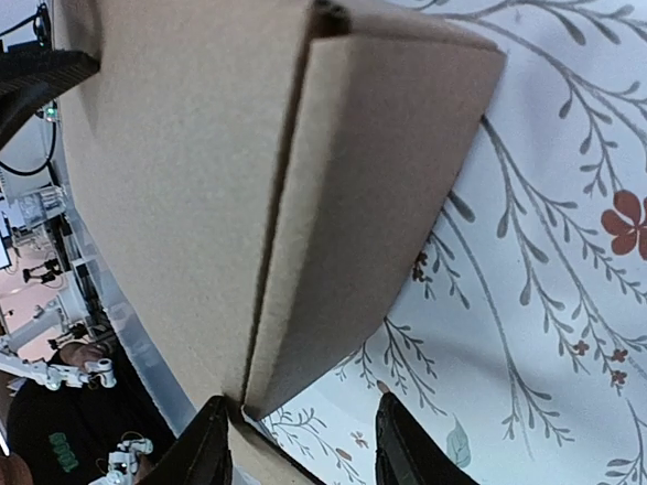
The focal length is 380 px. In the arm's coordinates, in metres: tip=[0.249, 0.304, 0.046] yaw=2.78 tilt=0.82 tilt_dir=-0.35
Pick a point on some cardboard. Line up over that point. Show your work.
Cardboard: at (271, 129)
Where the gripper would land: (386, 343)
Offset right in the image ≈ 0.012 m, after correcting for the viewing angle (in raw pixels, the point is left of the landing spot)
Offset up in the image ≈ 0.078 m
Image right, in the arm's axes = (cos(yaw), sin(yaw)) = (cos(2.78), sin(2.78)) = (-0.935, 0.354)
Image up, in the arm's axes = (-sin(yaw), cos(yaw)) = (-0.354, -0.935)
Move = offset right × image right + offset up × image up = 0.012 × (-0.935, 0.354) + 0.078 × (-0.354, -0.935) = (-0.039, -0.069) m
New position = tip + move = (0.249, 0.304) + (-0.039, -0.069) = (0.210, 0.235) m
Length of the move = √((-0.039)² + (-0.069)²) = 0.079 m
Already lined up (within 0.02 m)? 0.079 ≥ 0.02, so no
